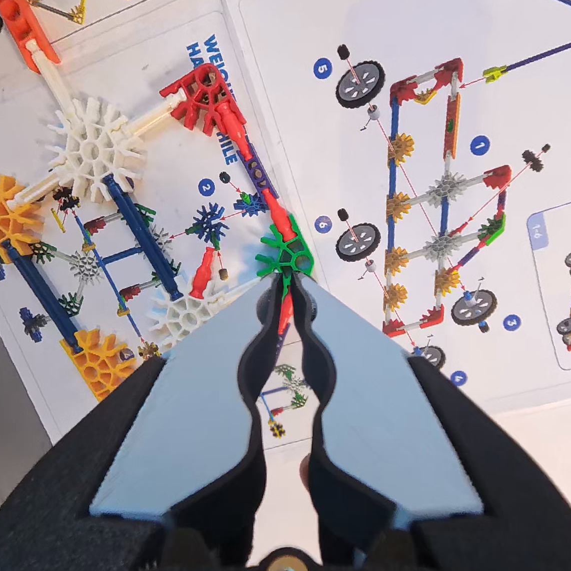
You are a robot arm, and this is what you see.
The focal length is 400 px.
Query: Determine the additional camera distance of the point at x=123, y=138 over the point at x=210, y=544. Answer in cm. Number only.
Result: 9.5
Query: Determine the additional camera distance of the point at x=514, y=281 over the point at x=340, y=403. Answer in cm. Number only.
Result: 8.1
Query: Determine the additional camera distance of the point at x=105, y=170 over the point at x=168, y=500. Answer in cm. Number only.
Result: 10.6
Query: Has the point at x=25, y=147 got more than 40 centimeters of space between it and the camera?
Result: nope
